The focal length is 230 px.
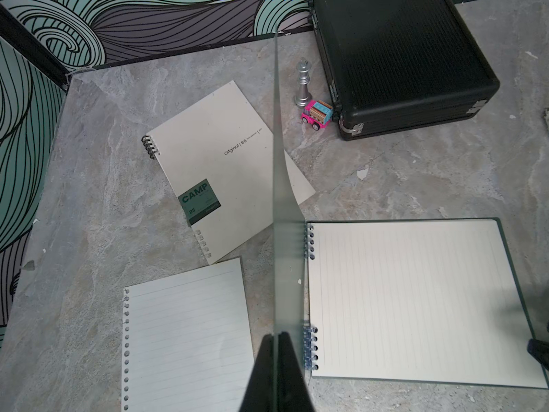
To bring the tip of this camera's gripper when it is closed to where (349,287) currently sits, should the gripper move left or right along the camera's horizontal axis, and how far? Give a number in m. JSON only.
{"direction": "right", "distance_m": 0.099}

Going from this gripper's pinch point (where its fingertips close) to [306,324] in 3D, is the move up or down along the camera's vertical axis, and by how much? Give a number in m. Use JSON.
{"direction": "down", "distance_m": 0.092}

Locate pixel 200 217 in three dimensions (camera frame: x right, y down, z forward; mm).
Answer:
(-116, 18, 362)

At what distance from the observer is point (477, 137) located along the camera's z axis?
1.160 ft

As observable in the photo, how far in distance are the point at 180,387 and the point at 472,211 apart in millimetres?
446

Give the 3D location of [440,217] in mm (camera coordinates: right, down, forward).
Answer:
(232, 15, 321)

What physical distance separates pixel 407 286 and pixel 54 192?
589 mm

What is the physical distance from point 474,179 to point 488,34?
0.914 ft

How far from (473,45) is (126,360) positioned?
2.079ft

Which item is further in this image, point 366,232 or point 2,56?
point 2,56

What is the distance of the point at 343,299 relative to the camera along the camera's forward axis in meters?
0.301

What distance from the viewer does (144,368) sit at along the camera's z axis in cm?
30.0

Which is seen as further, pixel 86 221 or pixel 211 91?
pixel 211 91

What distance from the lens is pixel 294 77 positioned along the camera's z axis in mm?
432

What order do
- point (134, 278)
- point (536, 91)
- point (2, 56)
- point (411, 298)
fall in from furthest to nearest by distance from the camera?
1. point (2, 56)
2. point (536, 91)
3. point (134, 278)
4. point (411, 298)

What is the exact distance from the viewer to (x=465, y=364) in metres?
0.264

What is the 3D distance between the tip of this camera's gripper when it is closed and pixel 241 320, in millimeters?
234

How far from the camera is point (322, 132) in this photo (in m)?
0.388

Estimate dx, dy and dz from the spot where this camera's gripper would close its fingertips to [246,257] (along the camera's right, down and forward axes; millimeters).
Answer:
(-41, 18, 239)

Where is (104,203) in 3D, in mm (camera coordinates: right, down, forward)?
(-286, -4, 392)

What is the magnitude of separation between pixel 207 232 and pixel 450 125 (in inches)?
16.24

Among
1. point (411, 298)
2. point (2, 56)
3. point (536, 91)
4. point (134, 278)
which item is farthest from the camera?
point (2, 56)

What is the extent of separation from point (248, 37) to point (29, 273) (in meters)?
0.562

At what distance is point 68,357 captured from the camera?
316 millimetres

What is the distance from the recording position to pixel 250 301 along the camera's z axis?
0.313m

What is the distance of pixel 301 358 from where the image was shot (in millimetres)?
284

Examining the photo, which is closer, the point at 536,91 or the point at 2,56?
the point at 536,91
